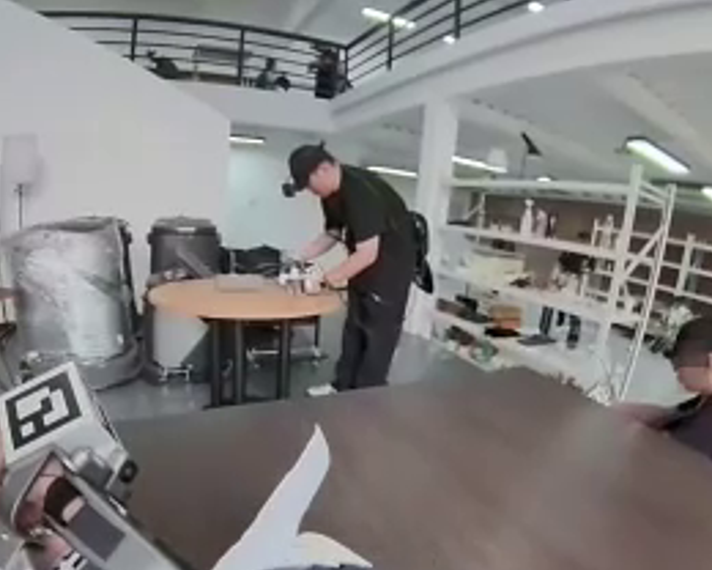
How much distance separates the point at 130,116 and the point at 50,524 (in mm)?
4289

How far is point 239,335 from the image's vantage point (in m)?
1.924

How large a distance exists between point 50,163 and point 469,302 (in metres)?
4.194

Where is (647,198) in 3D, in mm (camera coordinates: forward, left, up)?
(2593, -2005, 660)

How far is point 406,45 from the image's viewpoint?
5302 millimetres

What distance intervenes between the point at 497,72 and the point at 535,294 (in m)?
1.831

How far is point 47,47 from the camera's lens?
307.3 centimetres

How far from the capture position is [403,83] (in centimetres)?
438.7

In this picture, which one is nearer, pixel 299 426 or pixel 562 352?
pixel 299 426

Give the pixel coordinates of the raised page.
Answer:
(277,502)

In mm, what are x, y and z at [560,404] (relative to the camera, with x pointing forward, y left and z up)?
(993, -538, -295)

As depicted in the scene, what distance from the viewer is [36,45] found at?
9.884 ft

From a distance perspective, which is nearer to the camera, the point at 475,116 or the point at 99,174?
the point at 99,174

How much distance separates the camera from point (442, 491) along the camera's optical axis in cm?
59.4

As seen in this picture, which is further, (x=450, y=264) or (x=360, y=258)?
(x=450, y=264)

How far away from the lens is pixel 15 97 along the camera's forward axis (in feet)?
9.815

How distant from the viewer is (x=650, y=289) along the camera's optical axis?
2.717m

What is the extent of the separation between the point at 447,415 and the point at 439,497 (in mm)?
306
